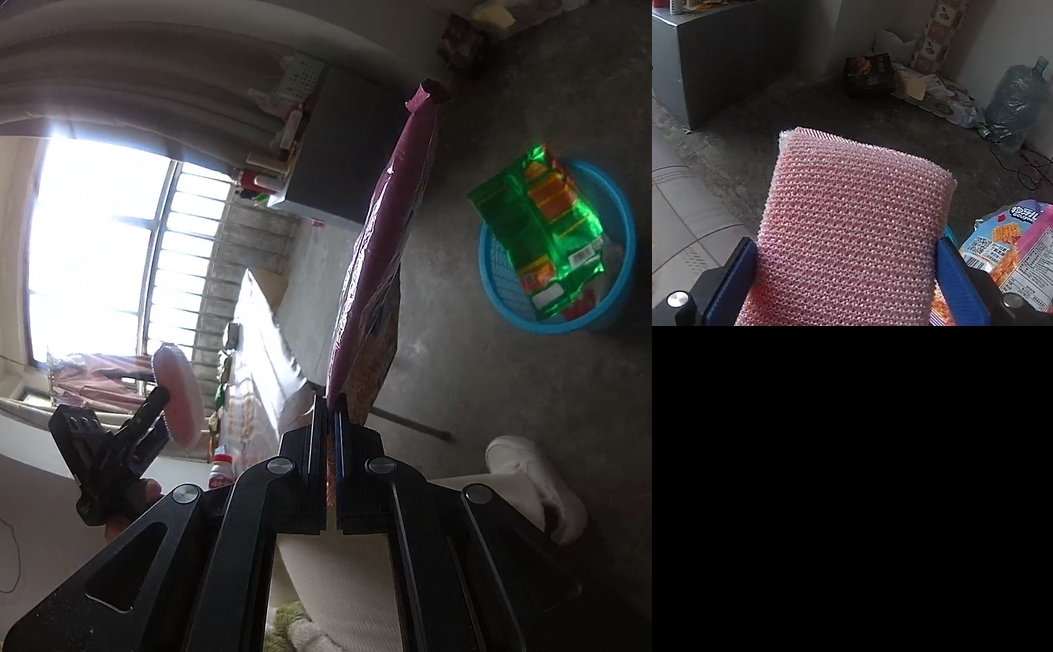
point [734, 108] range from camera: 100.5 centimetres.
foreground pick, point [808, 121] vs point [805, 144]: Point [805, 144].
point [671, 99] distance from lens: 85.2 centimetres.
3D dist point [724, 90] to point [734, 108]: 9.1 centimetres.
farther from camera (point [1004, 47] vs point [724, 90]): Point [1004, 47].
point [927, 96] distance from viewpoint: 125.6 centimetres.
dist point [808, 121] to point [671, 99]: 52.1 centimetres.
